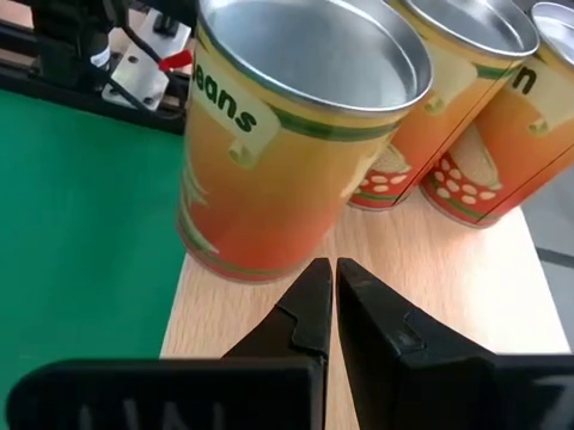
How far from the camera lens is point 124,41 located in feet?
1.363

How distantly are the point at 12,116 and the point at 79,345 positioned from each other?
21.9 cm

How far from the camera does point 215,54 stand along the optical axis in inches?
3.77

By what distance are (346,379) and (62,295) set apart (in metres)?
0.224

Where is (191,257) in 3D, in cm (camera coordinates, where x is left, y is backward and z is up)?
(4.0, -16.6, -1.8)

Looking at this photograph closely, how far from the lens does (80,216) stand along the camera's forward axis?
318 millimetres

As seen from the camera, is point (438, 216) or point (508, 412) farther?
point (438, 216)

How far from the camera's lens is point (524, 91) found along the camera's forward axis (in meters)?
0.162

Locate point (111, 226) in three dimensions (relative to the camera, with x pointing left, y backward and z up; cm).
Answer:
(14.1, -32.1, -0.9)

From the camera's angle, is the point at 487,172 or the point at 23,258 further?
the point at 23,258

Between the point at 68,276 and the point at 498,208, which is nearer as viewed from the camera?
the point at 498,208

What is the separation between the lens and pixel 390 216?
0.208m

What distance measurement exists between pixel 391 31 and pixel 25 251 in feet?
0.969

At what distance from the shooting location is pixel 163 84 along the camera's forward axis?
15.53 inches

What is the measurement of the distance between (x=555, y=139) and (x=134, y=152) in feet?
1.079

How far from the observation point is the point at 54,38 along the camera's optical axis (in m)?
0.331

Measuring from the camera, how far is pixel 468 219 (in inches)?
8.45
